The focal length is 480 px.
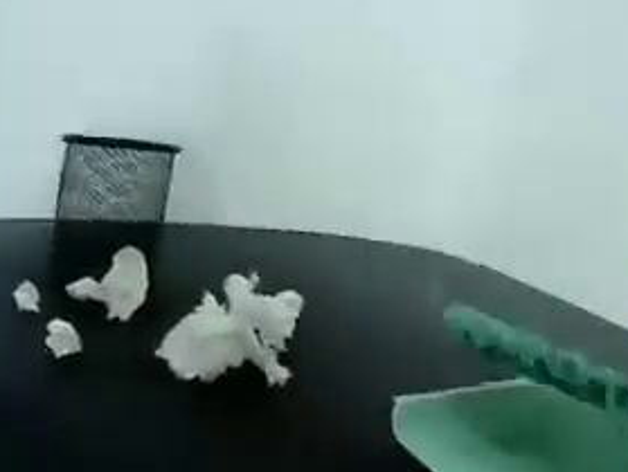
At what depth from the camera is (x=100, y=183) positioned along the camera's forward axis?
29.1cm

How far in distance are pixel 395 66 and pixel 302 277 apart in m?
0.428

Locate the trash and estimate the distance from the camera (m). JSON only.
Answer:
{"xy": [235, 338], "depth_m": 0.212}

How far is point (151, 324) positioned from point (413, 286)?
1.010ft

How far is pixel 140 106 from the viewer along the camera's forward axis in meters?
0.542

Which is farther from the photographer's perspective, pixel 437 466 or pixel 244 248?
pixel 244 248

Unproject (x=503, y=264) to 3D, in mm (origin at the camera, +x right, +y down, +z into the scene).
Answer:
(330, 44, 792)

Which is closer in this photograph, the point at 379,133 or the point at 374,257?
the point at 374,257

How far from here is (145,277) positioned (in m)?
0.281

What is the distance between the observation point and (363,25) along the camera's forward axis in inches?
25.87

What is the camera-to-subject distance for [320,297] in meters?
0.376

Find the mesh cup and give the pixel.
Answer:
(113, 183)

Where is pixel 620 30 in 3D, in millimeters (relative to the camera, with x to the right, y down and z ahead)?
(477, -399, 652)

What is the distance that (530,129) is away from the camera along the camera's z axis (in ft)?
2.560

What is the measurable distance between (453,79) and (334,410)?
2.294 feet

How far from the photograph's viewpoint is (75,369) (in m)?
0.191

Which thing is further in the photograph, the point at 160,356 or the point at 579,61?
the point at 579,61

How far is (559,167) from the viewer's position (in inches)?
28.46

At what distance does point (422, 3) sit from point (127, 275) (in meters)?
0.629
